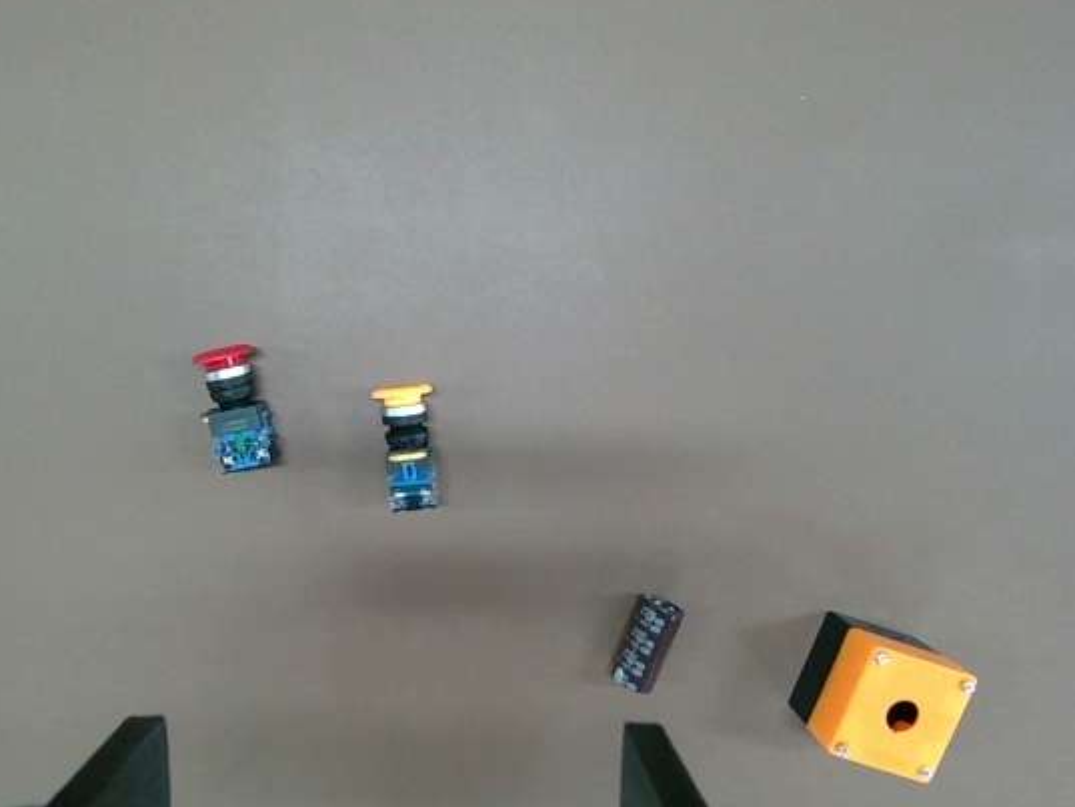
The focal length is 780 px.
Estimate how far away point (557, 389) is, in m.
0.514
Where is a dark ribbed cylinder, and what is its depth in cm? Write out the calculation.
Pixel: (649, 641)
Edge pixels: (626, 687), (664, 599)
Size in pixels = √((664 - 626)² + (687 - 599)²) = 96 px
Real size ≈ 6.6 cm
Distance = focal length · real size / size in pixels = 780 · 6.6 / 96 = 53.6 cm
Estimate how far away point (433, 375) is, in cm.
51.2
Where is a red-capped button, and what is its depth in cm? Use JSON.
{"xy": [231, 407], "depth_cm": 49.4}
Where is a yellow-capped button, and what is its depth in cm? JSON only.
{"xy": [407, 447], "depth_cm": 49.5}
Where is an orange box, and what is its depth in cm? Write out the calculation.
Pixel: (881, 697)
Edge pixels: (851, 761), (906, 637)
Size in pixels = √((906 - 851)² + (761 - 637)²) = 136 px
Real size ≈ 8.8 cm
Distance = focal length · real size / size in pixels = 780 · 8.8 / 136 = 50.5 cm
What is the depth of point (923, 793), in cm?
56.9
